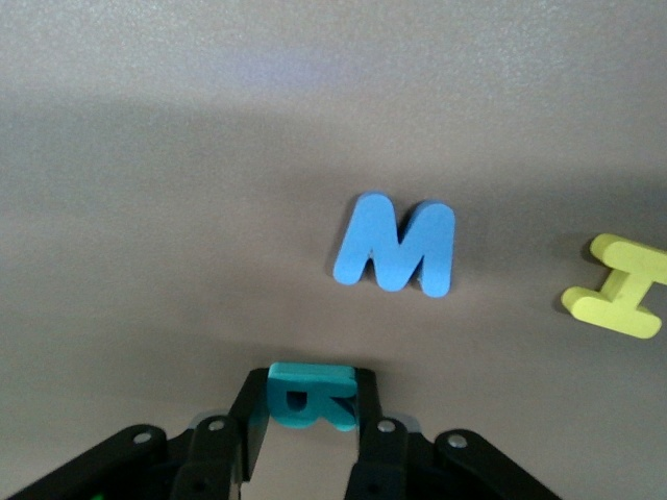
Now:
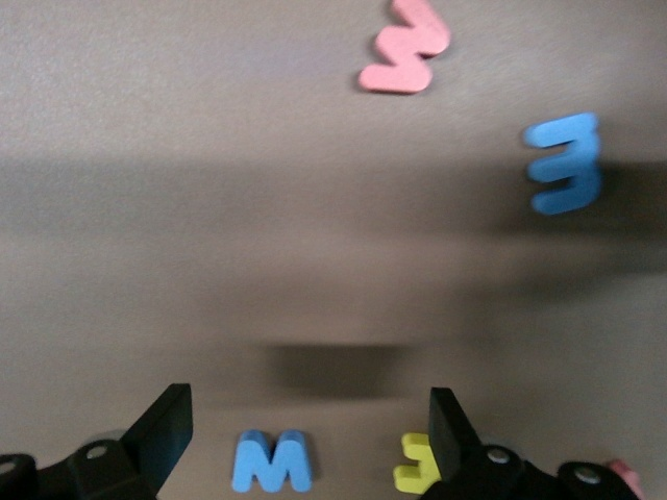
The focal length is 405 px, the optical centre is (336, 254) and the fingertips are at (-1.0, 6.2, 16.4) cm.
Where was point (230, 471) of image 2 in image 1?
[335, 246]
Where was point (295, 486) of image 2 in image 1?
[427, 287]
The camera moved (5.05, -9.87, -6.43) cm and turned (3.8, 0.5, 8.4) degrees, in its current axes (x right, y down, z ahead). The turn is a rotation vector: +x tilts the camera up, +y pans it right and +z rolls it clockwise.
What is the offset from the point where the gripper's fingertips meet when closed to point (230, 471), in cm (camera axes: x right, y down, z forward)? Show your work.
In image 1: (335, 246)
Lens distortion: small
Without the rotation = (335, 246) rotated by (-3.8, -0.5, -8.4) degrees = (332, 273)
Shift in y = 273 - 471 = -198 px
Pixels from centre = 273 - 254 = 19 px
Depth = (focal length * move down - pixels from centre * move ahead) / shift = (405 * (-9.87) - 19 * (-6.43)) / (-198) = (-3997.35 - (-122.17)) / (-198) = -3875.18 / (-198) = 19.6 cm
Right of the camera = (x - centre x) * depth / focal length = (230 - 336) * 19.6 / 405 = -5.1 cm
Down from the camera = (y - centre y) * depth / focal length = (471 - 254) * 19.6 / 405 = 10.5 cm
Offset = (right, down, depth) - fingertips = (-5.1, 10.5, 19.6) - (-1.0, 6.2, 16.4) = (-4.1, 4.3, 3.2) cm
Is that point where the fingertips would close? no
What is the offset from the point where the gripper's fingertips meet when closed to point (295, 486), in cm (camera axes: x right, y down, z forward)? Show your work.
In image 1: (427, 287)
Lens distortion: small
Without the rotation = (427, 287) rotated by (-3.8, -0.5, -8.4) degrees = (430, 301)
Shift in y = 301 - 486 = -185 px
Pixels from centre = 301 - 254 = 47 px
Depth = (focal length * move down - pixels from centre * move ahead) / shift = (405 * (-9.87) - 47 * (-6.43)) / (-185) = (-3997.35 - (-302.21)) / (-185) = -3695.14 / (-185) = 20.0 cm
Right of the camera = (x - centre x) * depth / focal length = (295 - 336) * 20.0 / 405 = -2.0 cm
Down from the camera = (y - centre y) * depth / focal length = (486 - 254) * 20.0 / 405 = 11.5 cm
Offset = (right, down, depth) - fingertips = (-2.0, 11.5, 20.0) - (-1.0, 6.2, 16.4) = (-1.0, 5.3, 3.6) cm
Is that point where the fingertips would close? no
